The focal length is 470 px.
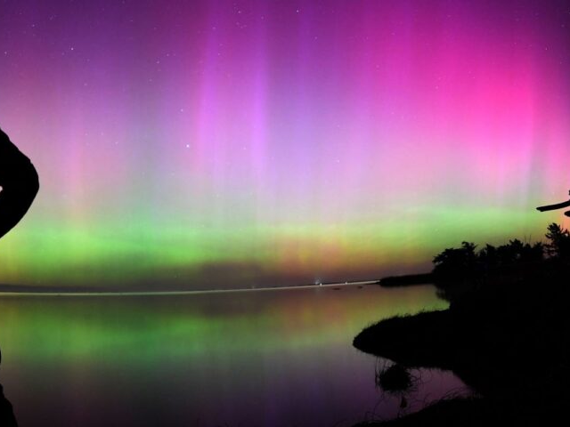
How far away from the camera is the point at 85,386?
2541cm

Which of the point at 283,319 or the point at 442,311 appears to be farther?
the point at 283,319

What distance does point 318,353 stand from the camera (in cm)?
3387

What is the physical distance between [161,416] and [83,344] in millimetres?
25196

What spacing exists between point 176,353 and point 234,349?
4896 millimetres

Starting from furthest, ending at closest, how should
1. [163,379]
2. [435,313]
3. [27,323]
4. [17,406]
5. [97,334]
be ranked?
[27,323]
[97,334]
[435,313]
[163,379]
[17,406]

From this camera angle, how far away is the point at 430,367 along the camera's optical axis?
80.2ft

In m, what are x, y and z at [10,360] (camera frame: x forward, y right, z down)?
(32.05, -19.71, 10.52)

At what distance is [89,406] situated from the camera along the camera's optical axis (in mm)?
21972

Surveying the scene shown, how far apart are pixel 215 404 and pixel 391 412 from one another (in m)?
9.47

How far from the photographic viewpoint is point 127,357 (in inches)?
1369

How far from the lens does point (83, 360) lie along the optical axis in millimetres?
33145

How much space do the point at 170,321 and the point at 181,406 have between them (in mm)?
50982

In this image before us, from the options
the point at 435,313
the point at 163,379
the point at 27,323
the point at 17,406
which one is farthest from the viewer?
the point at 27,323

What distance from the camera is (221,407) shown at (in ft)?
73.3

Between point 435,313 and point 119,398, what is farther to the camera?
point 435,313

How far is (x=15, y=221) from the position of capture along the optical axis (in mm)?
3750

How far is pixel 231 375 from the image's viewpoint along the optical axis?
2881cm

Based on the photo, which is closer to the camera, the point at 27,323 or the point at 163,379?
the point at 163,379

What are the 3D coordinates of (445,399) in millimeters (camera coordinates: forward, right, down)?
(10475, 3477, 4078)

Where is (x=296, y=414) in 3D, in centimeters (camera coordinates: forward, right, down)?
(1980, 41, 852)

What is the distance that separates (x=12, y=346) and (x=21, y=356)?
5.73 metres

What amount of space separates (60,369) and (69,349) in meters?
9.98
